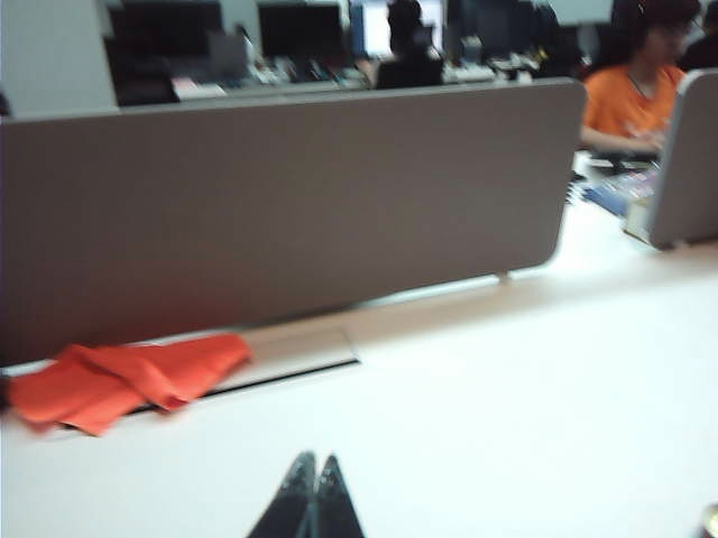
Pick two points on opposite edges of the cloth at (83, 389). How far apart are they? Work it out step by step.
Real span ≈ 26.1 cm
Edge pixels: (8, 394), (219, 380)
Span in the image = √((219 - 8)² + (394 - 380)²) = 211 px
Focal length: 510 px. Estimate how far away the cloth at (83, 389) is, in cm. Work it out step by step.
Distance from the camera = focal length × real span / span in the image = 510 × 26.1 / 211 = 63.1 cm
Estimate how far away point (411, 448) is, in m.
0.574
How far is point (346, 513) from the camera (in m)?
0.081
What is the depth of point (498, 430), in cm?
59.6
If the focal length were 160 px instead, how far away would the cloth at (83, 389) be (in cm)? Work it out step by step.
Distance from the camera = focal length × real span / span in the image = 160 × 26.1 / 211 = 19.8 cm
